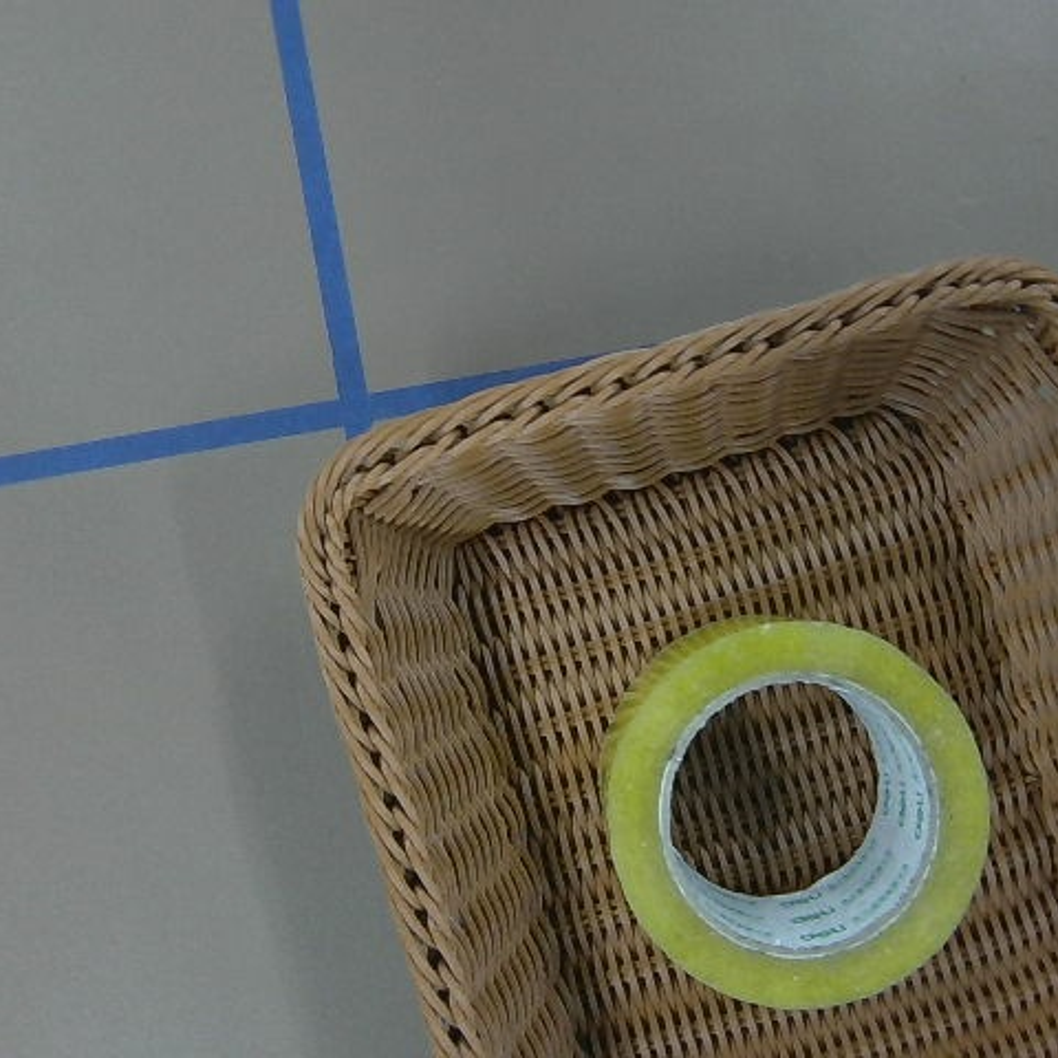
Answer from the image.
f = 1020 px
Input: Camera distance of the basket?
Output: about 12 inches
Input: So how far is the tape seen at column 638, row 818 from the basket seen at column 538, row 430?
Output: about 5 inches
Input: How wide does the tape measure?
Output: about 4 inches
